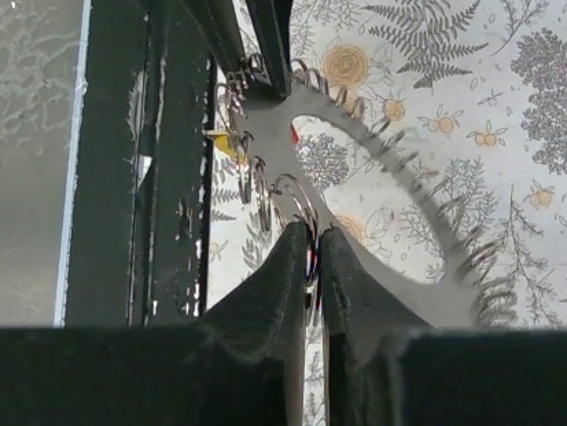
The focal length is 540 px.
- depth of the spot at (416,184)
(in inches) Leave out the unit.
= 16.7
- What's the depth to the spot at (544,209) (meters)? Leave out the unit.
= 0.402
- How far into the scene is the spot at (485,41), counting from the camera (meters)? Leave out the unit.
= 0.425
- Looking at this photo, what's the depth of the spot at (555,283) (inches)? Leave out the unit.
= 15.5
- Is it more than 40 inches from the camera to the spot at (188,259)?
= no
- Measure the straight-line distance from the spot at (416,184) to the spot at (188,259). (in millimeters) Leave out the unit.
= 198
